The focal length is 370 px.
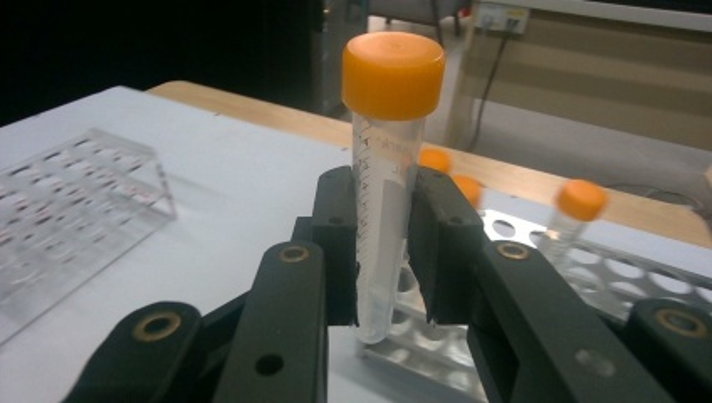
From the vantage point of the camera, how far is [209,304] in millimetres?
269

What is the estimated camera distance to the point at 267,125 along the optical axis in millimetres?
533

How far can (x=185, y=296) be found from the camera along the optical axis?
27.4cm

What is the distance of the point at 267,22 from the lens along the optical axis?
1356mm

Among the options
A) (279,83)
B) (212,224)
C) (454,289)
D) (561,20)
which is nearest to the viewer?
(454,289)

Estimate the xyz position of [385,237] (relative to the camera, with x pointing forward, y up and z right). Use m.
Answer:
(0.090, -0.009, 0.007)

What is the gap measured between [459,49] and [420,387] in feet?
11.336

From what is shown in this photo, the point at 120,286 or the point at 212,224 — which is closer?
the point at 120,286

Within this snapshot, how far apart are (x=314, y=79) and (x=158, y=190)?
1.337m

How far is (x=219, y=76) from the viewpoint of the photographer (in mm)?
1411

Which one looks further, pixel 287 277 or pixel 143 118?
pixel 143 118

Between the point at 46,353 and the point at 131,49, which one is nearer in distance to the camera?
the point at 46,353

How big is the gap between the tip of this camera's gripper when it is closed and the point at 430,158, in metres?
0.097

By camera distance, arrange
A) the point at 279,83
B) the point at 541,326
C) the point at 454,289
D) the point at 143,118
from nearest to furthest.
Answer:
the point at 541,326
the point at 454,289
the point at 143,118
the point at 279,83

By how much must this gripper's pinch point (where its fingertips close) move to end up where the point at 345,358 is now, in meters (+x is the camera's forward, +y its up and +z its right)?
(0.129, -0.097, -0.016)

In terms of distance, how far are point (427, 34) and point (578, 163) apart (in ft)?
7.356

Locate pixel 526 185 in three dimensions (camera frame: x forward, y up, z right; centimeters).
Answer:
(43.9, 1.9, 20.6)

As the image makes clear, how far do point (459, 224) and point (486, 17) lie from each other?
147.1cm

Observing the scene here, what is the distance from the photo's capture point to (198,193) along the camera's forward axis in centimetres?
37.0

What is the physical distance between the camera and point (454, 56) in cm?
309.4

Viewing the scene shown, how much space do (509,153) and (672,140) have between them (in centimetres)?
66.2

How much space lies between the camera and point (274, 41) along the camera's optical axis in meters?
1.405

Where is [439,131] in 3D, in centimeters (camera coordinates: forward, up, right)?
(201.3, 38.4, 46.0)

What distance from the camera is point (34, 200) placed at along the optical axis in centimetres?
24.9

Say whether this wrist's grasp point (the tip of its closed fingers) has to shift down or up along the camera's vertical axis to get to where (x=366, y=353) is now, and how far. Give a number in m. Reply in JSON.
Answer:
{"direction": "down", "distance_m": 0.093}

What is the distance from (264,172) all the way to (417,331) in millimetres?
265

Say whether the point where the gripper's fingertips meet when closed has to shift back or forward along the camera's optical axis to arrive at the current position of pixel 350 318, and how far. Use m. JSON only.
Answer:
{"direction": "back", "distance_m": 0.032}
